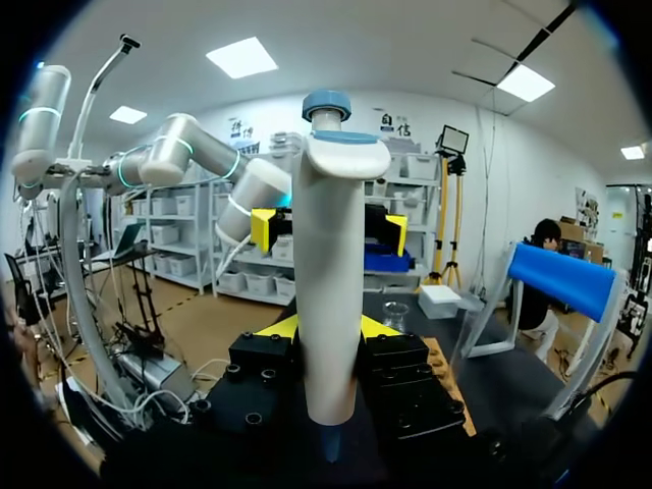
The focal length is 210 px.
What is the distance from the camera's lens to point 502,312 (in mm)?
1901

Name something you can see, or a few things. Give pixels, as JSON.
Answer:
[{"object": "clear beaker", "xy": [396, 313]}, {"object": "pipette", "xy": [328, 276]}]

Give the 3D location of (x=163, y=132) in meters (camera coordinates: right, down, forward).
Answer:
(-0.423, -0.266, 0.373)

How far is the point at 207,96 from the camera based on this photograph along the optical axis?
213.9cm

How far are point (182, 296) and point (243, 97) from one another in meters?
2.76

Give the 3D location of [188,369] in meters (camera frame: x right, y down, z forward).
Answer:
(-0.985, 0.916, 1.046)

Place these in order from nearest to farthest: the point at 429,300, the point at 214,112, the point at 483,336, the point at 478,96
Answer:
the point at 483,336 → the point at 429,300 → the point at 478,96 → the point at 214,112

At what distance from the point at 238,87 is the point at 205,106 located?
0.82 m

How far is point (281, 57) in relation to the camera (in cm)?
158.0

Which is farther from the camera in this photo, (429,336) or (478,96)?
(478,96)

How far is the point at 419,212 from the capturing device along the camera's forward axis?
179.4cm

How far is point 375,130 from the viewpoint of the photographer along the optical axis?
225.9 cm

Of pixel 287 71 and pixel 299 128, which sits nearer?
pixel 287 71

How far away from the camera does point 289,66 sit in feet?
5.77

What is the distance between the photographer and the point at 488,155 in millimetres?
2057

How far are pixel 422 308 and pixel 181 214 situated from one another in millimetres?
2647

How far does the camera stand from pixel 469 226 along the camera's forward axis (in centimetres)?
221.6

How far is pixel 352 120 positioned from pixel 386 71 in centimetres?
74.4
